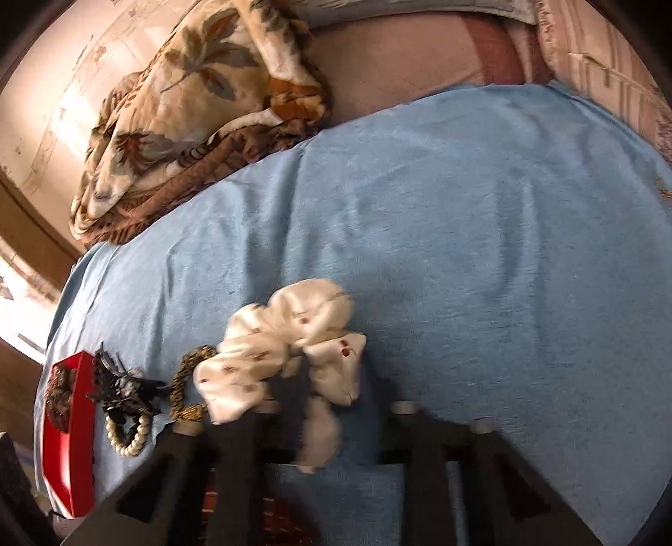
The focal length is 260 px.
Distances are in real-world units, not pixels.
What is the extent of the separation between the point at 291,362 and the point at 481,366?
88 mm

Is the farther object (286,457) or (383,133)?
(383,133)

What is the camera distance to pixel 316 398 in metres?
0.105

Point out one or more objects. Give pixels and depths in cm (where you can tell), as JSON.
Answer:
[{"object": "white scrunchie", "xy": [285, 357], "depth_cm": 11.2}, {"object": "blue sheet", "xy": [462, 219], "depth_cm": 14.6}, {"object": "red tray", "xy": [80, 424]}, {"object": "leaf-print quilt", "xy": [189, 97], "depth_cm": 23.8}]

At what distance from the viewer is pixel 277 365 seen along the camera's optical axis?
11.0cm

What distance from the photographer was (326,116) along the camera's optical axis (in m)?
0.312

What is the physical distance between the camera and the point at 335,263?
0.167 metres

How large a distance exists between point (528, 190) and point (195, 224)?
1.158 ft

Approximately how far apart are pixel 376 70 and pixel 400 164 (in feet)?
0.694

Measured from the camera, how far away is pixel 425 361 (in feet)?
0.374

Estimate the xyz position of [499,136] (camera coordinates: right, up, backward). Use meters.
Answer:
(0.159, 0.146, -0.172)

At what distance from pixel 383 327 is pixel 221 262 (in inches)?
6.33

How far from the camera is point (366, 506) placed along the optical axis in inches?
3.42

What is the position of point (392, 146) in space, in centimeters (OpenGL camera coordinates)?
(6.0, 14.1, -21.9)

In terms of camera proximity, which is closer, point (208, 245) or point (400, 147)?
point (400, 147)

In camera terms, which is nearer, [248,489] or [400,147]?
[248,489]

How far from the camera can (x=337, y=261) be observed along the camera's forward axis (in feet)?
0.548

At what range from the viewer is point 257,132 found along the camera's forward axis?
0.311 metres
